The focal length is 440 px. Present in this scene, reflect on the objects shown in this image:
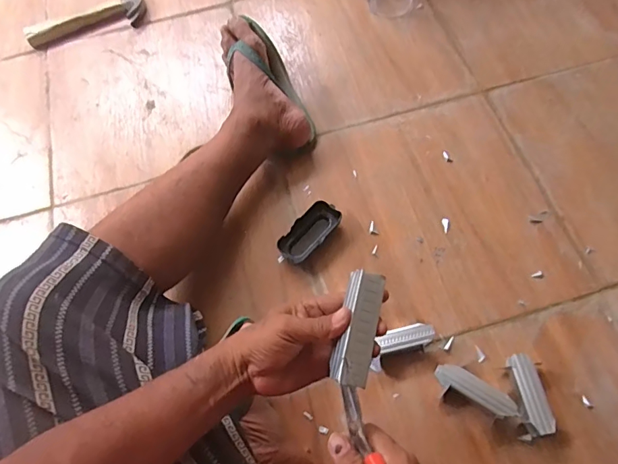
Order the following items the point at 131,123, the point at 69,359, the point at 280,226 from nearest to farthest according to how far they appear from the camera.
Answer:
the point at 69,359, the point at 280,226, the point at 131,123

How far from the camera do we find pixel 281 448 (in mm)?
524

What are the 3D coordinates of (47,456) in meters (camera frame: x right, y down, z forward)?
(-0.207, 0.178, 0.350)

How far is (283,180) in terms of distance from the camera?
0.750 m

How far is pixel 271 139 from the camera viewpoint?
2.331 ft

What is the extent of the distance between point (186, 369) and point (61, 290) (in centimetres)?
17.6

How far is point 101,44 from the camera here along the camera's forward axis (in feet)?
3.004

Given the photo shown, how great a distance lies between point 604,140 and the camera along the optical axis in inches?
29.96

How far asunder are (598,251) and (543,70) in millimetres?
364

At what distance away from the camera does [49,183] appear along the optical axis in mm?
781

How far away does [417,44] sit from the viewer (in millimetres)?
878

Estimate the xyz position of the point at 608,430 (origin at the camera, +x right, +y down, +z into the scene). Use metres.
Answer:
(0.388, 0.257, 0.573)

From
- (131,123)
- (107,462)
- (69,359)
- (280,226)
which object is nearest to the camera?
(107,462)

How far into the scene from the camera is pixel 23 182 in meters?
0.789

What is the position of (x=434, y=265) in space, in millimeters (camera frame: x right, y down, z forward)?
(193, 51, 679)

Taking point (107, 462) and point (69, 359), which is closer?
point (107, 462)

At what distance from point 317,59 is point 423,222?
39.9 cm

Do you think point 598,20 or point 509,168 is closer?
point 509,168

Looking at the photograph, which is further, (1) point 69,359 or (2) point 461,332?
(2) point 461,332

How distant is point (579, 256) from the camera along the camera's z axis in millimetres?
677

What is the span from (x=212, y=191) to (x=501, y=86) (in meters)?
0.569

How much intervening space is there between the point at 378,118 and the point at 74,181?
551 millimetres

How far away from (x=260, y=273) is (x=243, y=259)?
0.119 ft
